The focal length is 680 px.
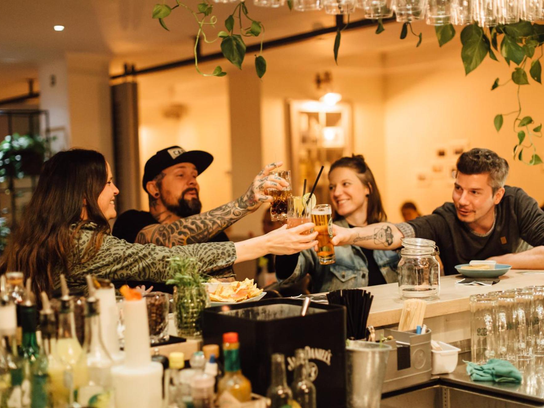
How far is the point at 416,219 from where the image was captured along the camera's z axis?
3457 mm

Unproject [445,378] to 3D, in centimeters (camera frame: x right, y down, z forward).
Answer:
(57, 57, 221)

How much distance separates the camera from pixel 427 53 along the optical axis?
28.3 feet

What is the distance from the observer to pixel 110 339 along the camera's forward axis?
5.37 feet

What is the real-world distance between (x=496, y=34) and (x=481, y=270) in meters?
1.05

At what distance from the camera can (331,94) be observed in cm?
872

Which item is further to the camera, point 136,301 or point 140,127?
point 140,127

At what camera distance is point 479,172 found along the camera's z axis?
341 cm

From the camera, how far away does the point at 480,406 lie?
2.12 meters

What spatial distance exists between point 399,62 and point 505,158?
2.09 meters

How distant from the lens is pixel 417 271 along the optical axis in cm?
260

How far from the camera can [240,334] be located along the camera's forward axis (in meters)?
1.65

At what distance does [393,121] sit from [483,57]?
260 inches

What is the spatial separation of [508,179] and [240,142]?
10.4 feet

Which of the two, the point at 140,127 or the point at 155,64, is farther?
the point at 140,127

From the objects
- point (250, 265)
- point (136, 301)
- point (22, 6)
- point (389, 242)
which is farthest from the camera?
point (250, 265)

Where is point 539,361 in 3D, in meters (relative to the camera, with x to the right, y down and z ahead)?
(0.97, 0.57, 2.45)

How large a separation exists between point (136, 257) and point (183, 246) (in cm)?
27

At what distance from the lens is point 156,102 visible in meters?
11.5

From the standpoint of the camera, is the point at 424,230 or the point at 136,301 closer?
the point at 136,301

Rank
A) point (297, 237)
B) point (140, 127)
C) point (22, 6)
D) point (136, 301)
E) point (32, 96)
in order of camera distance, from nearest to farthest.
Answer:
point (136, 301) < point (297, 237) < point (22, 6) < point (32, 96) < point (140, 127)

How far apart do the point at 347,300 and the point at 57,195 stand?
1151 millimetres

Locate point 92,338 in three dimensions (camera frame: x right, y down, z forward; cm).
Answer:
(-42, 31, 158)
